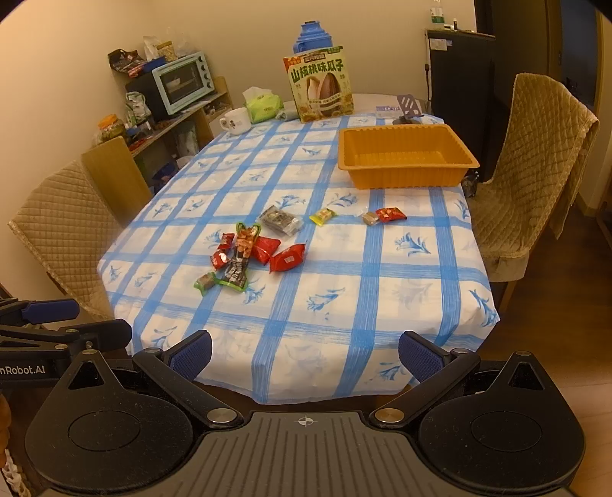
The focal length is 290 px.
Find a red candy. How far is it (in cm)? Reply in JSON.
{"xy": [292, 256], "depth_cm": 43.5}
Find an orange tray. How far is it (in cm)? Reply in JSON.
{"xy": [404, 156], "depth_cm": 62.9}
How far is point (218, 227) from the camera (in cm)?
57.0
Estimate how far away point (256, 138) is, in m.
0.881
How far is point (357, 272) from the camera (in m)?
0.423
